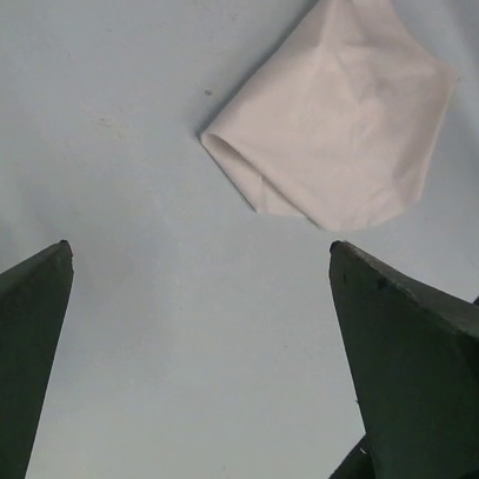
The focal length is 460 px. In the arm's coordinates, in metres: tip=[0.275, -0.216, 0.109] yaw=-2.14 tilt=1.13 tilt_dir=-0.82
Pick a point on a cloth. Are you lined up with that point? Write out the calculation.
Cloth: at (326, 137)
Where the gripper would land if lowered straight down: (108, 267)
Gap right in the image: about 0.149 m
Gap up in the image: about 0.093 m
Image right, in the arm's axes = (cos(yaw), sin(yaw)) = (cos(-2.14), sin(-2.14)) = (-0.539, -0.842)
Image up, in the arm's axes = (-sin(yaw), cos(yaw)) = (0.842, -0.539)
Move = gap right * image right + gap up * image up = 0.149 * (-0.539, -0.842) + 0.093 * (0.842, -0.539) = (-0.002, -0.176) m
Goal = tip + move = (0.275, -0.216) + (-0.002, -0.176) = (0.273, -0.392) m
Distance to move = sqrt((-0.002)^2 + (-0.176)^2) = 0.176 m
Lined up (within 0.02 m)? 0.176 >= 0.02, so no
